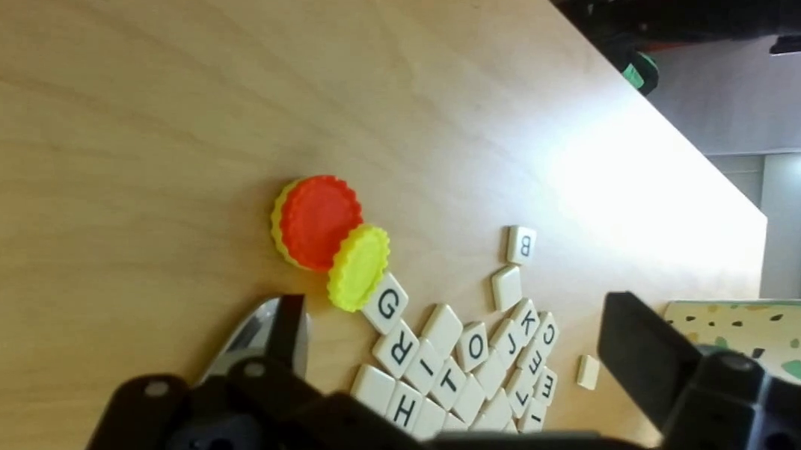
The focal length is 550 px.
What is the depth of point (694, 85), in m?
1.361
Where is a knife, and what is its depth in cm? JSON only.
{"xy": [249, 330], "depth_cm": 17.1}
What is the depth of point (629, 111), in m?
0.360
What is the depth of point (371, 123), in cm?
20.6
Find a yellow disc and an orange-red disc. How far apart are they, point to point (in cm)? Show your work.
Yellow disc: pixel (358, 268), depth ≈ 18.6 cm
Orange-red disc: pixel (322, 220), depth ≈ 17.8 cm
Gap across the image ≈ 2.0 cm
Depth gap = 18.6 − 17.8 = 0.8 cm
Straight-line distance = √(gap across the image² + depth gap²) = √(2.0² + 0.8²) = 2.2 cm
